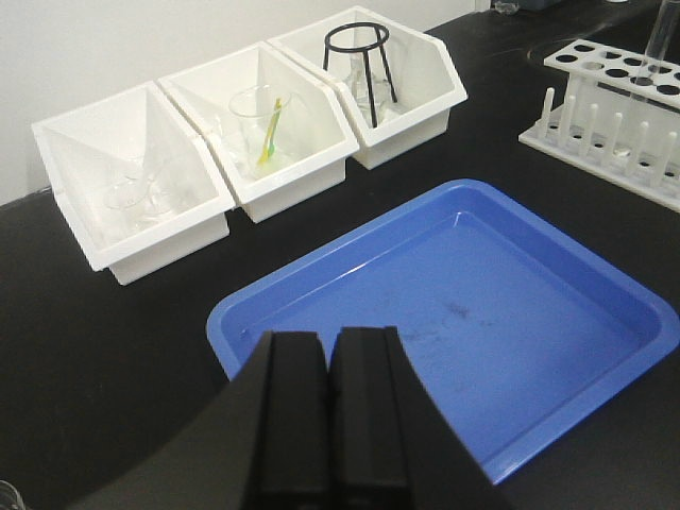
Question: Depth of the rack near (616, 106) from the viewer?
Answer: 22.4 inches

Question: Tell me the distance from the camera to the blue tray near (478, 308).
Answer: 19.0 inches

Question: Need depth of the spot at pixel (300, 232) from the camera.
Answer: 23.5 inches

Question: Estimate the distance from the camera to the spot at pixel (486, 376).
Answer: 17.1 inches

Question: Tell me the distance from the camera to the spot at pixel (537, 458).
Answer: 15.1 inches

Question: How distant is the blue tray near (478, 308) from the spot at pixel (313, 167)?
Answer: 9.2 inches

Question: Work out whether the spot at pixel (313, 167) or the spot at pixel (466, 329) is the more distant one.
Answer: the spot at pixel (313, 167)

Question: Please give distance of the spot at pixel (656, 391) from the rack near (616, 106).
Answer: 12.3 inches

